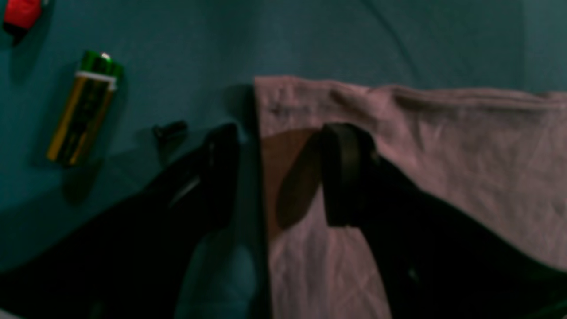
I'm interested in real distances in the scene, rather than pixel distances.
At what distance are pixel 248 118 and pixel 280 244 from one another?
62mm

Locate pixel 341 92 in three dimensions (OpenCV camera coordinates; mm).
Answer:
(25, -32, 112)

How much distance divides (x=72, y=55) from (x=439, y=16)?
16.9 cm

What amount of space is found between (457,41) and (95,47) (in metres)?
0.167

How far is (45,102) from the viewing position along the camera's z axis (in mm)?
109

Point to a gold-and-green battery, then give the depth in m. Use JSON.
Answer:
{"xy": [84, 109], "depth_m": 0.104}

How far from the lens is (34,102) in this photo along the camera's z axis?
0.108m

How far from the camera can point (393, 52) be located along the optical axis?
0.367 ft

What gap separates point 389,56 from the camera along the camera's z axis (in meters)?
0.112

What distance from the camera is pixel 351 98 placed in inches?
4.44

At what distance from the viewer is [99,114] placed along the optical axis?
0.108 metres

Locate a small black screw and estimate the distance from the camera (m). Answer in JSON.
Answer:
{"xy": [171, 130], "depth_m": 0.110}

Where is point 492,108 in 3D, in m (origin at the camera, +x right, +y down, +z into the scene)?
(0.101, -0.027, 0.117)

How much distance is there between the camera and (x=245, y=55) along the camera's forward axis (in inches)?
4.29

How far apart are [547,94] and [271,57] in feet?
0.453

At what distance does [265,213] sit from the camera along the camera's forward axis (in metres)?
0.118
